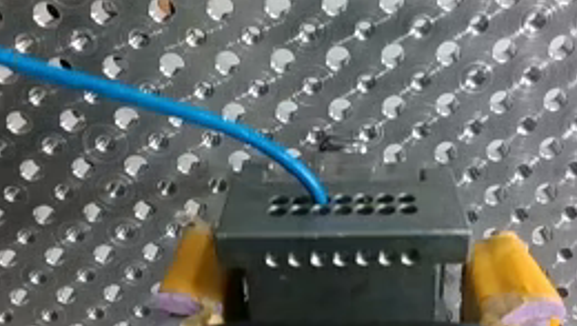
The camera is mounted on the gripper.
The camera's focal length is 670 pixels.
Q: Which of point [493, 65] and point [274, 189] is at the front, depth-wise?
A: point [274, 189]
Q: Which has the larger depth value, the evenly lit grey connector block at [338, 227] or point [251, 160]?
A: point [251, 160]
Q: What's the spatial distance between point [274, 189] and the evenly lit grey connector block at [338, 227] (millimeters)? A rough figure will do. Number only.
A: 17
Q: At what distance from the camera does point [320, 60] appear (millimeters)? A rough figure will do. Number only.
A: 241
Q: Say whether point [236, 74] is located less than 200 mm from the camera that shot this. Return a boolean.
A: false
Q: In this picture, how far from the camera is point [87, 63] (millimeters)? A rough figure will do. Number only.
A: 247
